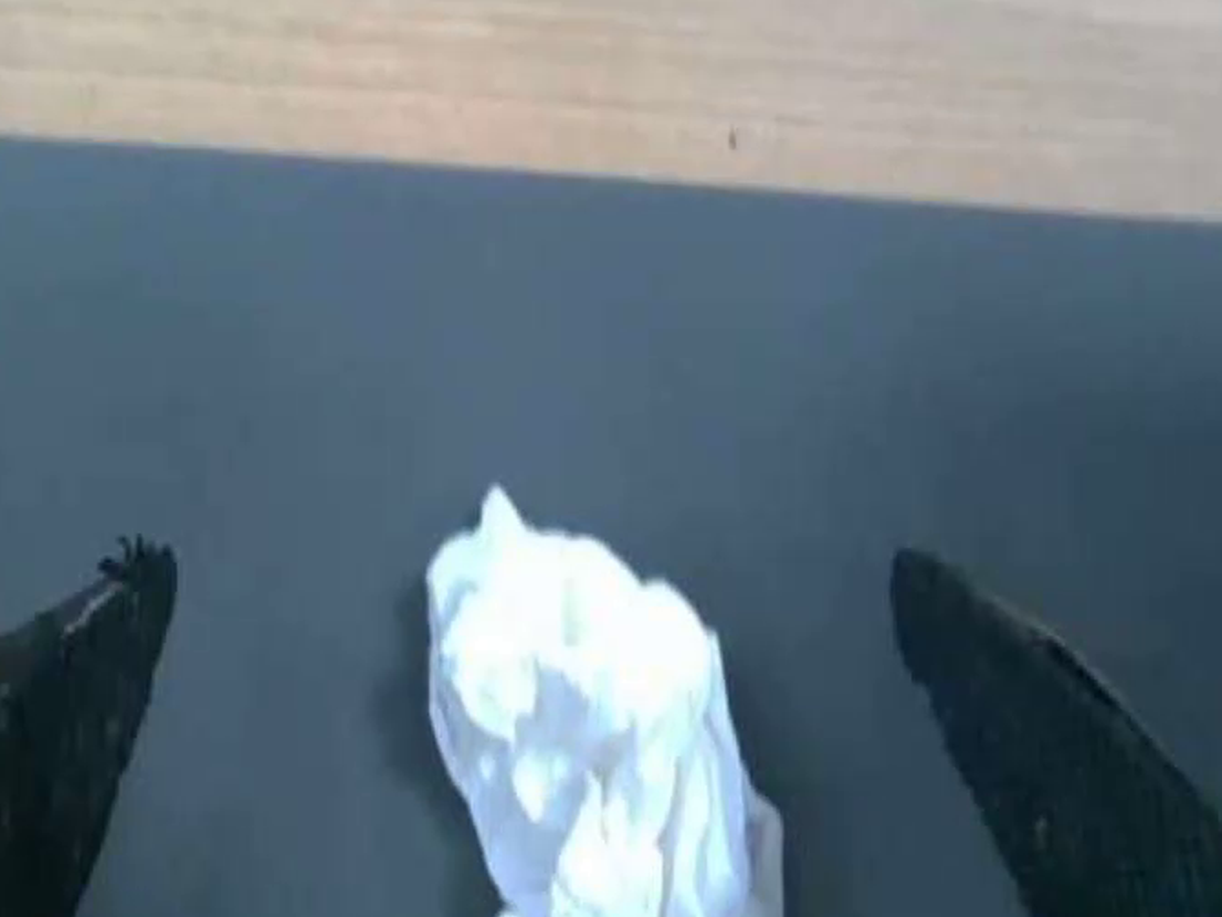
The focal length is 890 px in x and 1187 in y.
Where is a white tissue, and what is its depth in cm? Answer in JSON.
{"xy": [579, 702], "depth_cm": 10.9}
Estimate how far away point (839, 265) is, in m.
0.205
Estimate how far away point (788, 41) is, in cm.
24.8
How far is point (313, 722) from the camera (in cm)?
14.4
